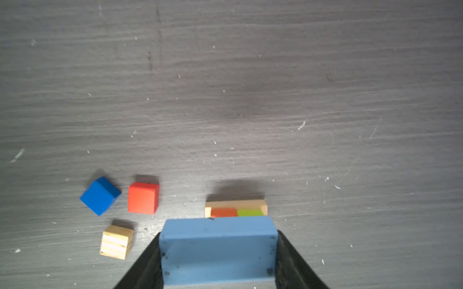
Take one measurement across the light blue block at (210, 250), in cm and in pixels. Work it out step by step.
Actual span ~ 5.1 cm
Edges: (161, 252), (276, 248)
Span in pixels = sqrt((276 - 161)**2 + (252 - 248)**2) = 115 px
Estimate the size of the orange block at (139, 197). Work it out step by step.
Actual span ~ 3.3 cm
Edges: (128, 196), (158, 199)
Span in pixels = sqrt((158 - 128)**2 + (199 - 196)**2) = 30 px
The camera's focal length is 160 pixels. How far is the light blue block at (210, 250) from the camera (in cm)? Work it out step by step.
Distance = focal length * actual span / span in pixels = 160 * 5.1 / 115 = 7.1 cm
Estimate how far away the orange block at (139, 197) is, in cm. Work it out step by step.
Distance = focal length * actual span / span in pixels = 160 * 3.3 / 30 = 17.6 cm
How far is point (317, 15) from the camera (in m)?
0.180
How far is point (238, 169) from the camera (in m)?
0.201
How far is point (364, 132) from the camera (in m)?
0.195
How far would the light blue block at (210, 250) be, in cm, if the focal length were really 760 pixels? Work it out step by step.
Distance = focal length * actual span / span in pixels = 760 * 5.1 / 115 = 33.7 cm
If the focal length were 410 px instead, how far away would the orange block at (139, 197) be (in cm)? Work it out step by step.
Distance = focal length * actual span / span in pixels = 410 * 3.3 / 30 = 45.1 cm
